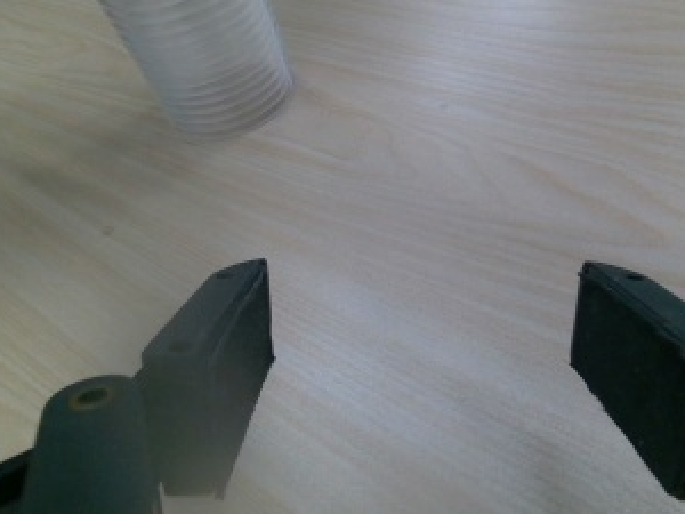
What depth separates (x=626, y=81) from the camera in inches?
8.23

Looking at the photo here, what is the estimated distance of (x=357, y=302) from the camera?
0.564 ft

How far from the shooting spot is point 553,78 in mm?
221

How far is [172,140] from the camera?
0.853 feet

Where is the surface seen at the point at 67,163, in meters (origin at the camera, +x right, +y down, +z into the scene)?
(-0.143, -0.049, 0.269)

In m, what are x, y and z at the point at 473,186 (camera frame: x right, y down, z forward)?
(0.052, -0.028, 0.192)

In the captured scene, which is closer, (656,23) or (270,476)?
(270,476)

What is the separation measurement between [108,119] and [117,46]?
0.09 m

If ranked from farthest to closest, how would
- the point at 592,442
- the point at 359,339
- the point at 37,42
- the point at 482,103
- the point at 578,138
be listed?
1. the point at 37,42
2. the point at 482,103
3. the point at 578,138
4. the point at 359,339
5. the point at 592,442

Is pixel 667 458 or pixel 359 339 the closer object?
pixel 667 458

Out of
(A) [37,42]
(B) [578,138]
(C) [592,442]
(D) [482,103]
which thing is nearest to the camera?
(C) [592,442]

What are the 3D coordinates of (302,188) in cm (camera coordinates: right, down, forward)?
(-1.7, -2.9, 21.5)

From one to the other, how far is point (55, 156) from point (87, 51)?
0.12 m

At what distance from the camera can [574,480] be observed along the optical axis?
0.12 metres

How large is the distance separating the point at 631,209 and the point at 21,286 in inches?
9.60

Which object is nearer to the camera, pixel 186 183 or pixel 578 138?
pixel 578 138

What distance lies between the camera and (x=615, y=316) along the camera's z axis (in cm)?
8.3

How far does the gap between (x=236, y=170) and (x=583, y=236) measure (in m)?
0.15

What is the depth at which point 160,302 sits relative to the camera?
0.19 meters

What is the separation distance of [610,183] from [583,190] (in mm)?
10

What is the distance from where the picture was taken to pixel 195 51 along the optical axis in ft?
0.72

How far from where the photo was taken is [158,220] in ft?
0.73

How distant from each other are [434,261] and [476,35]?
0.488 feet
